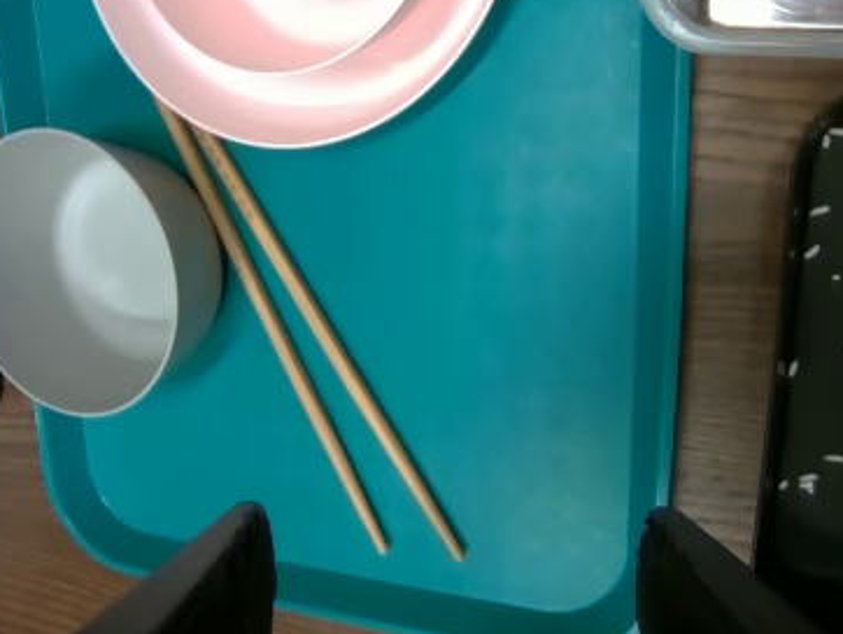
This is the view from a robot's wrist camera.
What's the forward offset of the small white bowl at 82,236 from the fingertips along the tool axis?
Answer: Estimated 25.8 cm.
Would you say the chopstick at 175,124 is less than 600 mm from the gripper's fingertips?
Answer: Yep
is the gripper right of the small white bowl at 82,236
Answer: Yep
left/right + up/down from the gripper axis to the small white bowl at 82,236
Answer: It's 17.7 cm to the left and 6.3 cm down in the gripper's frame.
